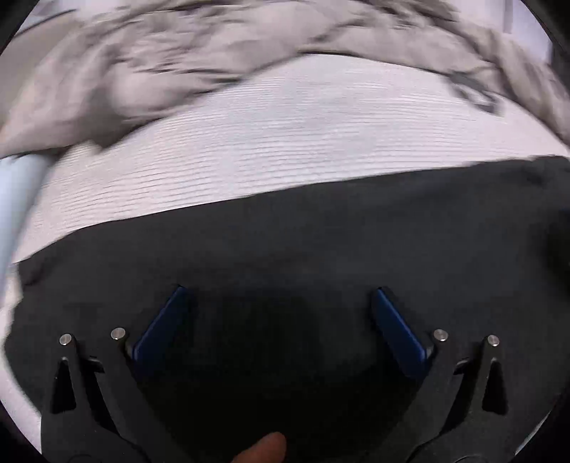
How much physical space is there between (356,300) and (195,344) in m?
0.092

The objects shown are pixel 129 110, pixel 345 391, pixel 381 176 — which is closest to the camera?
pixel 345 391

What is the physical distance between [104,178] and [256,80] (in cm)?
28.7

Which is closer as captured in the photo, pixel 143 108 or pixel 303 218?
pixel 303 218

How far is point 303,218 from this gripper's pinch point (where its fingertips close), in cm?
4.7

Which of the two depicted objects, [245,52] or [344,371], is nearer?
[344,371]

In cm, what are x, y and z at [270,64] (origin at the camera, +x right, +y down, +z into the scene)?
(-1.5, -32.0, 34.5)

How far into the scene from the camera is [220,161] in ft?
0.683

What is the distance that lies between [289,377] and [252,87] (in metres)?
0.366

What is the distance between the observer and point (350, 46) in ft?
1.125

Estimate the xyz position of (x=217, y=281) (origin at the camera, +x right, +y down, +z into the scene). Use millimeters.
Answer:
(-36, 31, 126)

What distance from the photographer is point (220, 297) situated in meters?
0.120

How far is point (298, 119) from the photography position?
0.233 meters

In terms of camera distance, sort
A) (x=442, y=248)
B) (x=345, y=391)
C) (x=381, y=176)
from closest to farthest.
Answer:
(x=345, y=391)
(x=442, y=248)
(x=381, y=176)

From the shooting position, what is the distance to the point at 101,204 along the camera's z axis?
8.00 inches

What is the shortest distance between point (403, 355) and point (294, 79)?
1.236 ft

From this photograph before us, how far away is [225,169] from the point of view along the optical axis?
201 millimetres

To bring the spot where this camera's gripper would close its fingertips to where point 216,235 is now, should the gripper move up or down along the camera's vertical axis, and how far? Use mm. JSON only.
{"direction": "up", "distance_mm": 30}

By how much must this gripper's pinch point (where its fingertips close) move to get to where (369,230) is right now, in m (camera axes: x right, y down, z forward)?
(0.059, -0.034, 0.004)

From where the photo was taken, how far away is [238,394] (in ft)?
0.285

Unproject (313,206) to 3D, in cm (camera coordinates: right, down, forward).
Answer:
(2.4, -1.5, 14.9)

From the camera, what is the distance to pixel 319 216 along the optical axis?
0.144 meters

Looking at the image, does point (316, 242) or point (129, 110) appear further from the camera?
point (129, 110)

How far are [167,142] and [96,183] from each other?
12.3 centimetres

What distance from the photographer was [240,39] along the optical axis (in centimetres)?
29.7

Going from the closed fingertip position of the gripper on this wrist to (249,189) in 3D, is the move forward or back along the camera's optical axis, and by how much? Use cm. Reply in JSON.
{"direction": "forward", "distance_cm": 5.2}

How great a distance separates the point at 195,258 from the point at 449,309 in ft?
0.533
